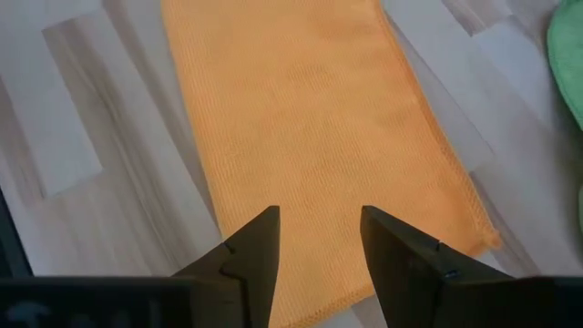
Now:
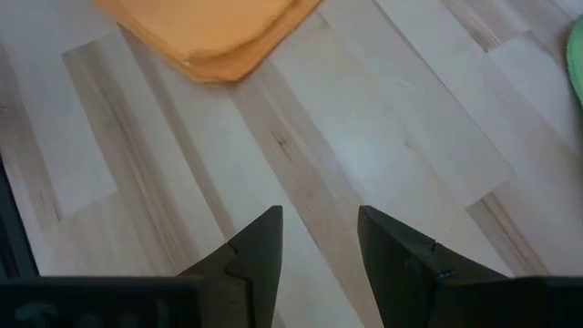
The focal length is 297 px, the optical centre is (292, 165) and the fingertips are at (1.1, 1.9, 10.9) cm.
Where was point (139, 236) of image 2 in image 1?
[127, 216]
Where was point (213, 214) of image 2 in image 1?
[201, 193]
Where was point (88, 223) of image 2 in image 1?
[74, 203]
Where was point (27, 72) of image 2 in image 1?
[5, 48]
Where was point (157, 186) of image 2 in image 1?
[143, 165]
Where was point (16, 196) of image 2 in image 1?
out of view
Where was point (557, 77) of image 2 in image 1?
[538, 62]
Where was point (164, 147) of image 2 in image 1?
[150, 125]
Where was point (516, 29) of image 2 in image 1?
[501, 13]
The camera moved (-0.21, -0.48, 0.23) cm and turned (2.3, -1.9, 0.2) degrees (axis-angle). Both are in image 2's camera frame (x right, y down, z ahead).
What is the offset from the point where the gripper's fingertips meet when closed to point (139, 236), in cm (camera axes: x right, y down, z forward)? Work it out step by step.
Match in image 1: (127, 216)
Lens distortion: small
Without the rotation = (127, 216) rotated by (-2.3, 1.9, -0.2) degrees = (139, 228)
Shift in y = 228 - 236 = -8 px, too small to triangulate
Estimated depth ≈ 17.0 cm
Right of the camera = (x - centre x) * depth / focal length = (139 - 292) * 17.0 / 297 = -8.8 cm
Down from the camera = (y - centre y) * depth / focal length = (236 - 165) * 17.0 / 297 = 4.1 cm
Offset = (right, down, depth) - fingertips = (-8.8, 4.1, 17.0) - (1.1, 1.9, 10.9) = (-9.9, 2.2, 6.1) cm
Is that point where the fingertips would close? no
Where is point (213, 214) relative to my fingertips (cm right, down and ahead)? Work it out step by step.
Match in image 1: (201, 193)
Lens distortion: small
Without the rotation = (201, 193) rotated by (-2.3, 1.9, -0.2) degrees = (211, 205)
Shift in y = 205 - 214 = -9 px, too small to triangulate
Estimated depth ≈ 17.5 cm
Right of the camera = (x - centre x) * depth / focal length = (213 - 292) * 17.5 / 297 = -4.7 cm
Down from the camera = (y - centre y) * depth / focal length = (214 - 165) * 17.5 / 297 = 2.9 cm
Offset = (right, down, depth) - fingertips = (-4.7, 2.9, 17.5) - (1.1, 1.9, 10.9) = (-5.8, 1.0, 6.6) cm
Is that point where the fingertips would close? no
